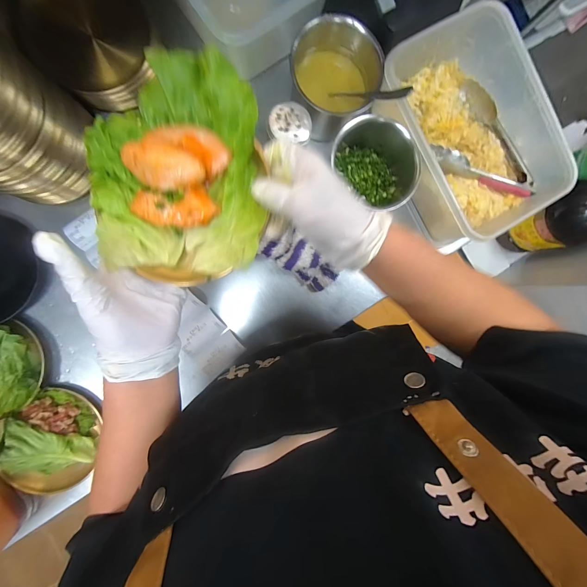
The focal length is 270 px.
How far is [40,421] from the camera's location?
417 mm

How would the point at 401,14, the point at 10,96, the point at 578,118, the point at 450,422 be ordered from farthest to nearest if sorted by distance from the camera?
the point at 578,118, the point at 401,14, the point at 10,96, the point at 450,422

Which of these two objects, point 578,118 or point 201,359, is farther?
point 578,118

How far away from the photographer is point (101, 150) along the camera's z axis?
0.248 m

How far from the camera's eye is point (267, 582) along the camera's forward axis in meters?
0.140

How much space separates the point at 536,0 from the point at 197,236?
6.054 feet

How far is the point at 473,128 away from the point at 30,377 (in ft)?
2.677

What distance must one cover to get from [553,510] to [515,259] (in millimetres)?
1668

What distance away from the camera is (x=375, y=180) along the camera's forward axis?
468 millimetres

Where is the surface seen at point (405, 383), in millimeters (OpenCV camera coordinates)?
(74, 60, 180)

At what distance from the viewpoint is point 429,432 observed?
155mm

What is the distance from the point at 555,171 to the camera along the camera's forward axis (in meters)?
0.442

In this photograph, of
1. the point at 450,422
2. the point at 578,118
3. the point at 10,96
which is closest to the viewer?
the point at 450,422

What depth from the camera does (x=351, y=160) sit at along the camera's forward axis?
0.460 m

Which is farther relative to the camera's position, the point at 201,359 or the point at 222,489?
the point at 201,359

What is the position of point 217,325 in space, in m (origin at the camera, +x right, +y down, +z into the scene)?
(-0.129, 0.055, 0.462)

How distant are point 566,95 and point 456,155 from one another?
6.447 feet

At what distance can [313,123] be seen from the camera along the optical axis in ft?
1.518

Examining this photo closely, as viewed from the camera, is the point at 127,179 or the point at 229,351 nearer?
the point at 127,179

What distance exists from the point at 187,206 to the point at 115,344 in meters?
0.136

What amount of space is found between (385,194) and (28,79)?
18.98 inches

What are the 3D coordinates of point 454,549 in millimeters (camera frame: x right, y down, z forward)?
(71, 113, 120)

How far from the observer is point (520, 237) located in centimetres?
131.4
